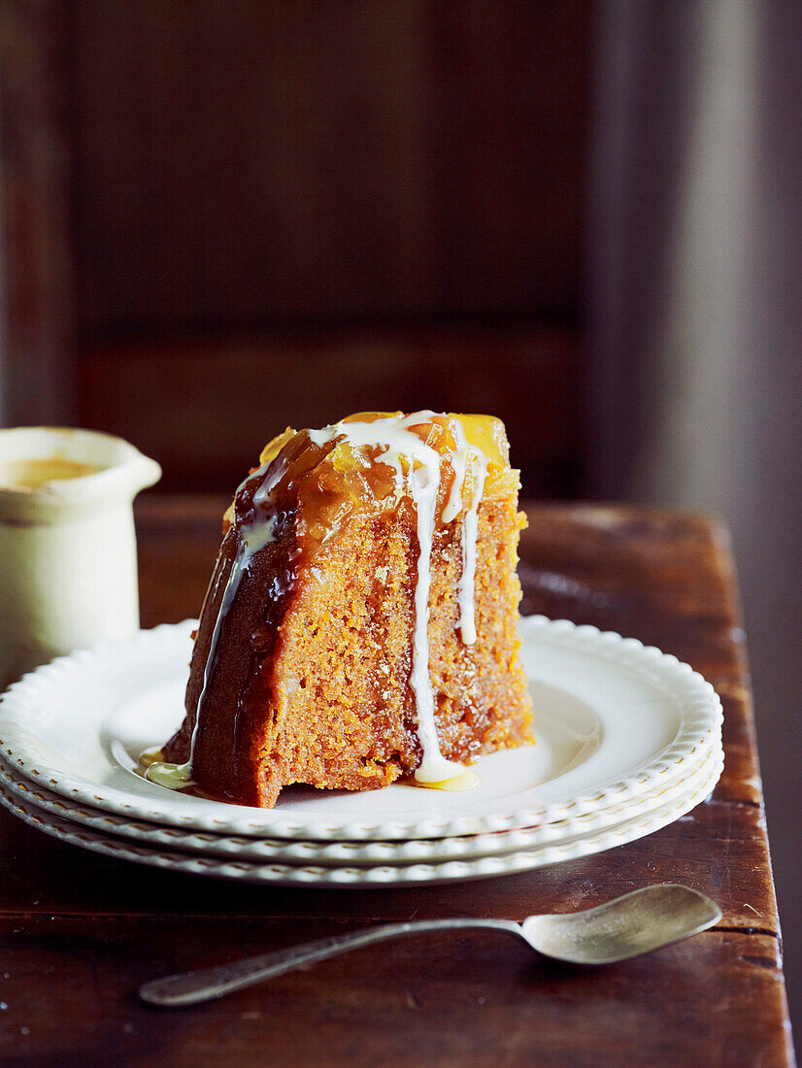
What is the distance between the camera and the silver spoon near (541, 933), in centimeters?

44.6

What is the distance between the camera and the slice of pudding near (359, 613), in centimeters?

52.8

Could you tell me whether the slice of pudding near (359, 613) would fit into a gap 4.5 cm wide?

No.

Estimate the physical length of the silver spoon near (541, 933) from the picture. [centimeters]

14.0

